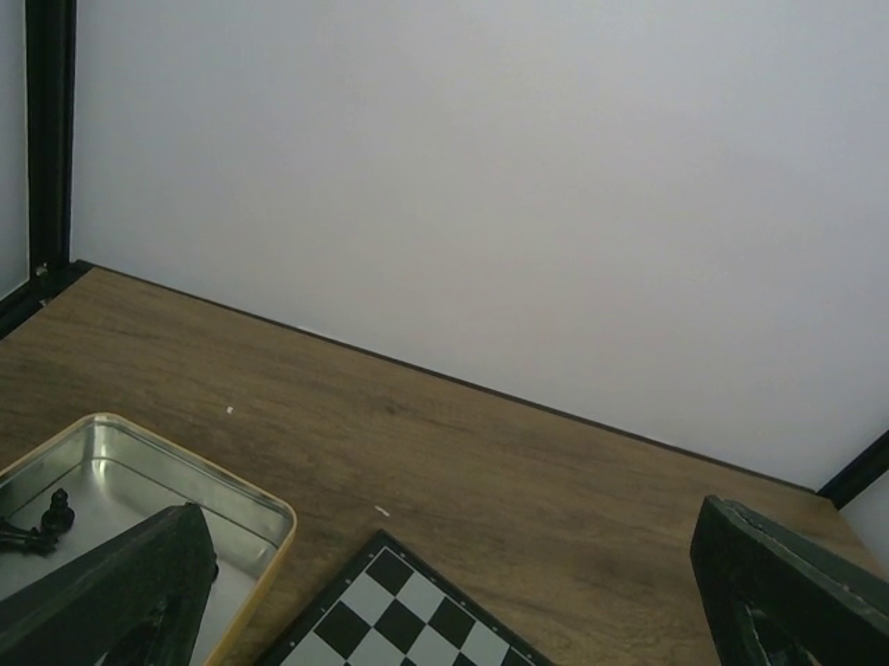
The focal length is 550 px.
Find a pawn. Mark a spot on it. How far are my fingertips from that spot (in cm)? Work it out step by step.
Where the fingertips would meet: pixel (453, 535), depth ≈ 9.5 cm
Pawn: pixel (57, 521), depth ≈ 38.2 cm
Ahead = object depth - fingertip depth = 38.2 - 9.5 = 28.7 cm
Right of the fingertips ≈ -27.9 cm
Down from the fingertips ≈ 9.5 cm
Straight-line distance = √(ahead² + right² + down²) = √(28.7² + (-27.9)² + 9.5²) = 41.1 cm
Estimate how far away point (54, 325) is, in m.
0.538
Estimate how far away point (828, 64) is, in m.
0.556
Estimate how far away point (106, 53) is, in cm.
54.1
